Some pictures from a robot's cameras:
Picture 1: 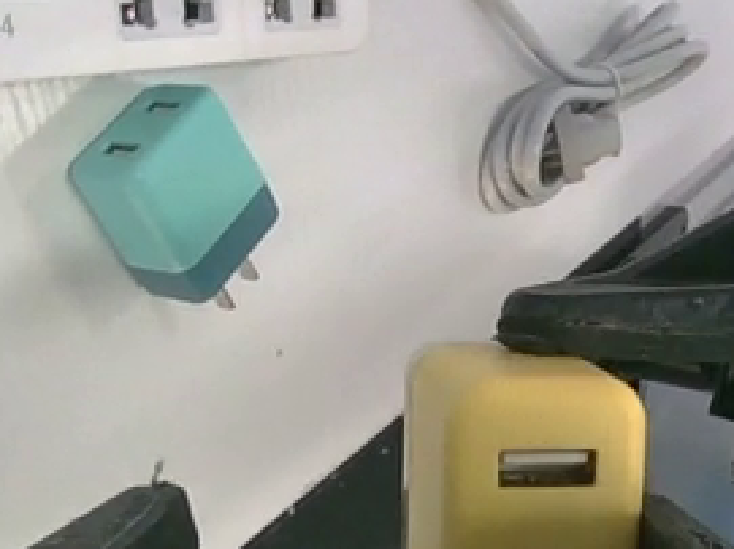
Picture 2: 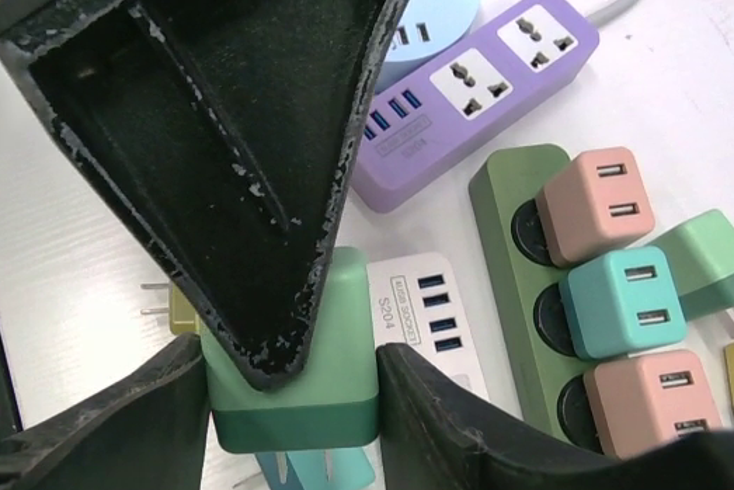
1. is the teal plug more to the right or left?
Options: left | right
right
